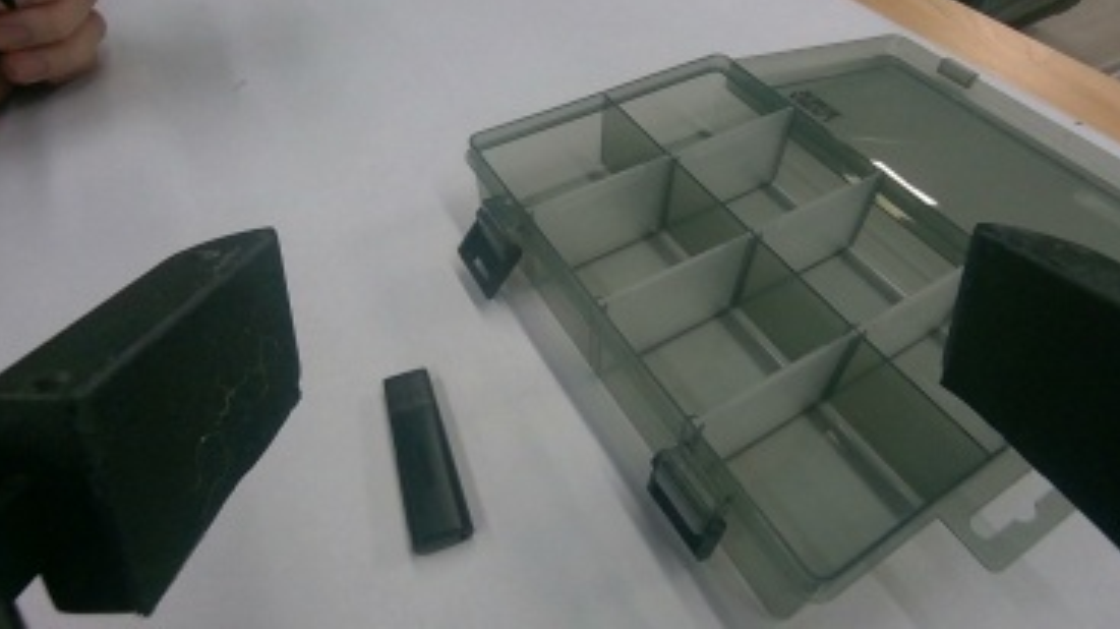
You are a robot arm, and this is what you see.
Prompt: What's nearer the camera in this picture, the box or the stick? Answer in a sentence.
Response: From the camera's viewpoint, the closer of the box and the stick is the stick.

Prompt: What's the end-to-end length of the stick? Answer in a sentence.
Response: The maximum extent of the stick is roughly 2.3 inches.

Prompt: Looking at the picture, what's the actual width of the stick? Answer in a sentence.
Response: The width across the stick works out to 0.7 inches.

